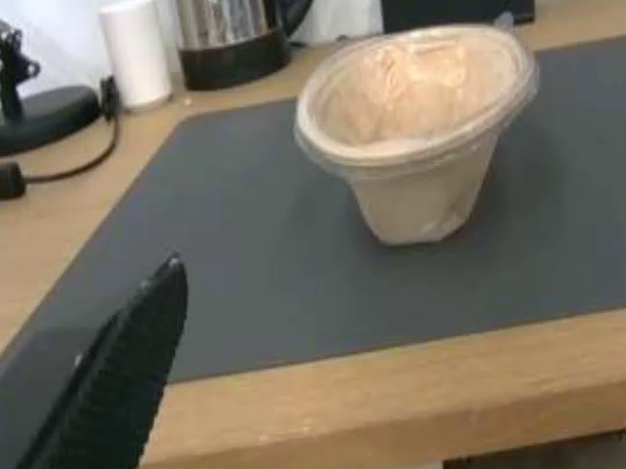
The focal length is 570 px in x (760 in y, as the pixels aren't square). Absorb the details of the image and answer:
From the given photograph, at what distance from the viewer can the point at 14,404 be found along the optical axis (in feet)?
0.28

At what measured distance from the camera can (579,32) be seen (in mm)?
663

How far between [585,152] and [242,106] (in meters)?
0.40

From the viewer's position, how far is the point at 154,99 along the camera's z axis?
2.518 ft

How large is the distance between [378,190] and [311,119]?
0.06m

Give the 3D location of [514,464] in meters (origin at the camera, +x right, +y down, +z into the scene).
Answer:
(0.469, 0.401, 1.291)

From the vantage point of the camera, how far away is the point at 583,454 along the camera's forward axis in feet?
4.18

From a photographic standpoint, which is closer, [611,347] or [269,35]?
[611,347]

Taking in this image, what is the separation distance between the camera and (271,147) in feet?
1.79

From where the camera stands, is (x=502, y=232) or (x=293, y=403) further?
(x=502, y=232)

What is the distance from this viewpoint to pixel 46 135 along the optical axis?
0.73 meters

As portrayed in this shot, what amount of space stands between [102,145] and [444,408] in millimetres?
546

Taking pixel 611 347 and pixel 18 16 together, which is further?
pixel 18 16

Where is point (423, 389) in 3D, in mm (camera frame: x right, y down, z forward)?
(50, 51, 250)

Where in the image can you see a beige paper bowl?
(412, 123)

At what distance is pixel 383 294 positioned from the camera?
0.32 meters

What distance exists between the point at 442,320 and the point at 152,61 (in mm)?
574

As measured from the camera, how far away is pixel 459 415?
9.33 inches
